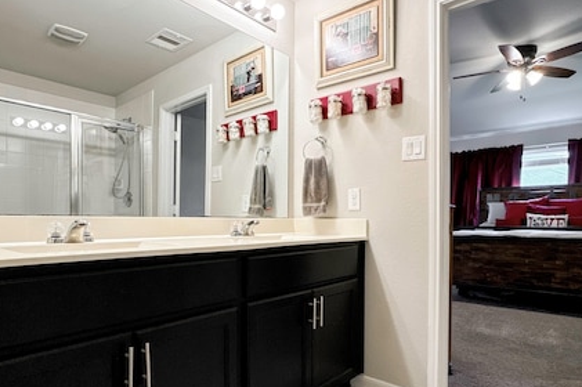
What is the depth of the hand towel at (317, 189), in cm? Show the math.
Edge pixels: (315, 157), (315, 216)
True span ≈ 33.3 cm
Apparent span = 216 - 157 = 59 px
Focal length ≈ 380 px
Depth = focal length * true span / apparent span = 380 * 33.3 / 59 = 214.5 cm
